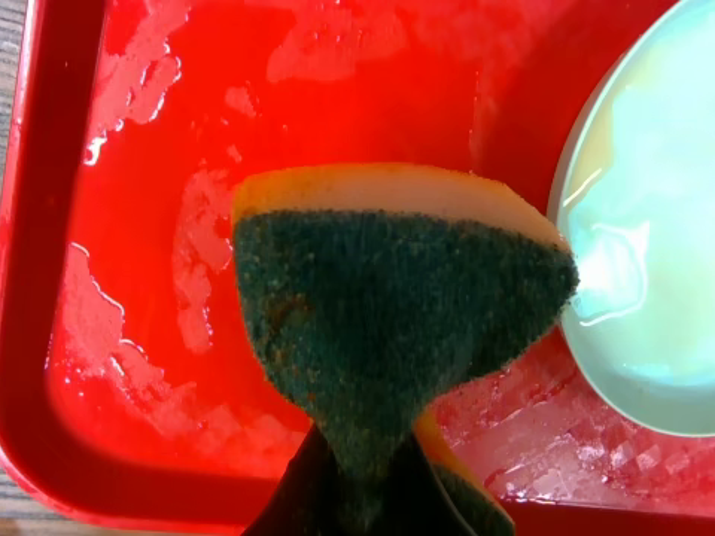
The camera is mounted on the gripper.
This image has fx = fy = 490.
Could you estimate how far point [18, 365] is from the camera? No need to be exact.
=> 15 cm
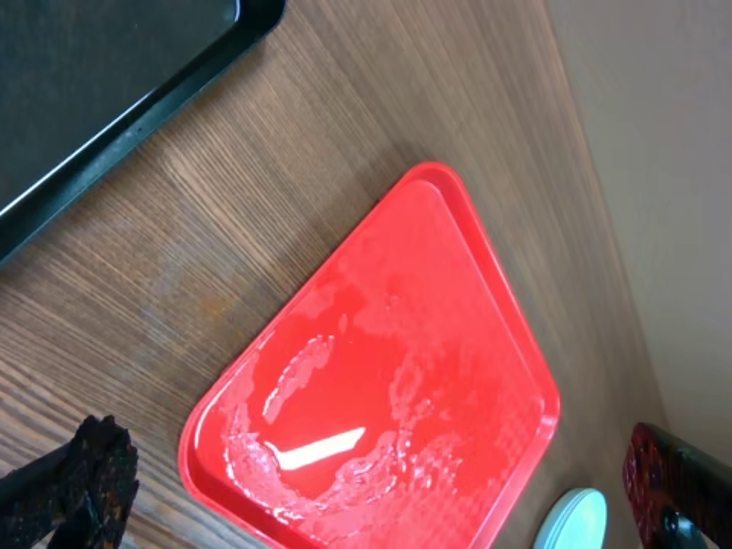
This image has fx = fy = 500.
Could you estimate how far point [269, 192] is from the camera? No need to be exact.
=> 31 cm
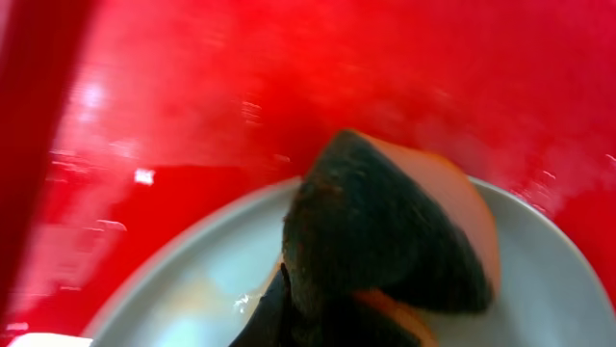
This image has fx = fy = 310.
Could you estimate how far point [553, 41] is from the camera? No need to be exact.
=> 12 cm
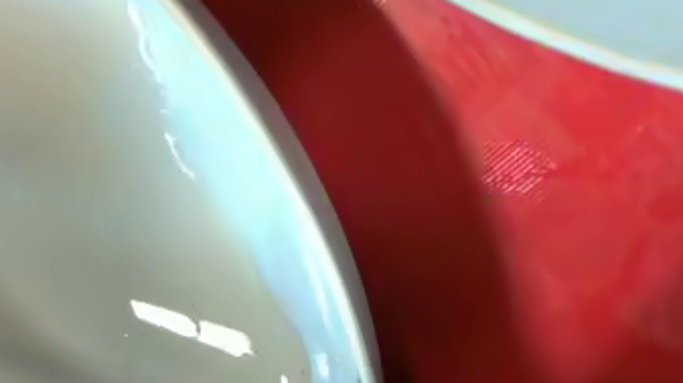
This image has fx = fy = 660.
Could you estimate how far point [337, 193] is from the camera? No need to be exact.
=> 9 cm
